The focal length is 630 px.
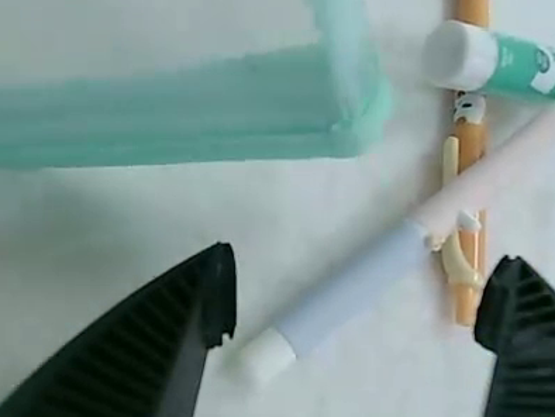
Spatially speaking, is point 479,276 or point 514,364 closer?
point 514,364

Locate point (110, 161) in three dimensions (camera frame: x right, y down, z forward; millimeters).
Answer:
(-45, -13, 171)

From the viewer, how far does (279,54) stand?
0.21 meters

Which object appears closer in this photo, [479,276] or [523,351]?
[523,351]

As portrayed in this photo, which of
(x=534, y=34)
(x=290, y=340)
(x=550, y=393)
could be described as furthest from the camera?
(x=534, y=34)

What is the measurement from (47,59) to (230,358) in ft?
0.34

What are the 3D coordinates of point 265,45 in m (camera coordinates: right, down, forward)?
(-0.004, -0.054, 0.208)

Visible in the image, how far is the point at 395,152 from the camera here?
0.21 metres

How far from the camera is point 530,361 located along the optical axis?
10.1cm

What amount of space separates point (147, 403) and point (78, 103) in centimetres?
11.7

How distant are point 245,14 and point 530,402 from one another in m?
0.16

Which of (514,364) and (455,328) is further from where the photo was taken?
(455,328)

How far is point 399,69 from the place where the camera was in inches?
8.70

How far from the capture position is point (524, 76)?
0.19 meters

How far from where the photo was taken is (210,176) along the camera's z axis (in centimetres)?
18.9

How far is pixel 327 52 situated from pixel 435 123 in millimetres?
44

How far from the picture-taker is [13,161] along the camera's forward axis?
0.17m

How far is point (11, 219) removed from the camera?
0.559ft

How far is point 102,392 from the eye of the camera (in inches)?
3.62

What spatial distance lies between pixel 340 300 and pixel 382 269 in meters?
0.02

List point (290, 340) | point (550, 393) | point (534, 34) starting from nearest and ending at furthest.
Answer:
point (550, 393)
point (290, 340)
point (534, 34)

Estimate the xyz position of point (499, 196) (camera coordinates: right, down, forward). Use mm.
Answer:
(75, -4, 214)

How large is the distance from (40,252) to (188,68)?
0.07 metres
